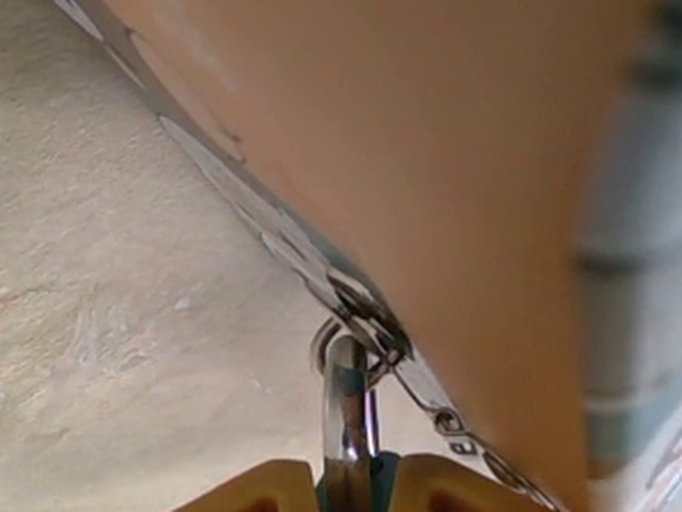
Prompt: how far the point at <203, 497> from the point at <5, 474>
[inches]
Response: Roughly 3.6 in.

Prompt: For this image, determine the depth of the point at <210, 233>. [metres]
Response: About 0.155 m.

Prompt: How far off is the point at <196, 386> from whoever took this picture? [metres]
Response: Estimated at 0.188 m.

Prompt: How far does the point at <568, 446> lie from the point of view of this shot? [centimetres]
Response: Roughly 6.8 cm from the viewpoint.

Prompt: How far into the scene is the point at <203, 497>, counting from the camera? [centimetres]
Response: Looks like 8.4 cm.

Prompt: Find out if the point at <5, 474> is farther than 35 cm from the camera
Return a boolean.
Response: false

